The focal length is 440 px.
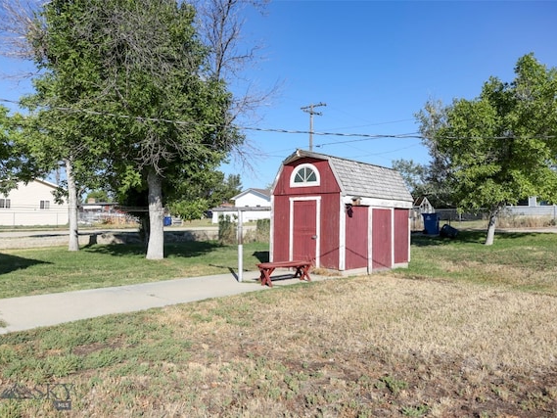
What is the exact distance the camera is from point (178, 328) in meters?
6.37

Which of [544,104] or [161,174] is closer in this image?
[161,174]

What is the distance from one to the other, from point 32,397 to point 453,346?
4788 millimetres

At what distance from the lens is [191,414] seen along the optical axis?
3.71 metres

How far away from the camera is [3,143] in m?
18.2

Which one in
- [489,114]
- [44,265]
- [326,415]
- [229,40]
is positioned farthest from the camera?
[489,114]

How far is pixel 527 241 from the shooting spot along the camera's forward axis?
2247 centimetres

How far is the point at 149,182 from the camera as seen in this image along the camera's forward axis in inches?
640

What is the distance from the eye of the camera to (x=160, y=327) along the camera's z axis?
6.38 m

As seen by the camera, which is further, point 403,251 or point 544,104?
point 544,104

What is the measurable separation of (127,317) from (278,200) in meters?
7.39

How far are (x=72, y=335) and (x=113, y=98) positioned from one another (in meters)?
9.77

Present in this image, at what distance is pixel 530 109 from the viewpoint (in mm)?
19804

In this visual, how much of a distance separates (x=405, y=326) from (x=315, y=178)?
6809mm

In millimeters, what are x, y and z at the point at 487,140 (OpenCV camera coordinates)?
(9645, -3171, 20663)

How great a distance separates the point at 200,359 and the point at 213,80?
41.7 feet

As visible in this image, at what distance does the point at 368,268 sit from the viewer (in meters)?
13.1

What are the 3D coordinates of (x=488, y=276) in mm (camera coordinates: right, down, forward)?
(5939, 1908, 12606)

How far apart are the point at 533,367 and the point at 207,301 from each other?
5397 mm

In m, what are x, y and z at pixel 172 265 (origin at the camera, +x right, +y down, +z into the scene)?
(-3.43, 1.84, 14.26)

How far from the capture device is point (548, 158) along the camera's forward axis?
19932 millimetres

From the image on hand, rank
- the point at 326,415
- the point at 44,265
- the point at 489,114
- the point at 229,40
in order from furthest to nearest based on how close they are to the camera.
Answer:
1. the point at 489,114
2. the point at 229,40
3. the point at 44,265
4. the point at 326,415

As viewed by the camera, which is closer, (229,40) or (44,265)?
(44,265)
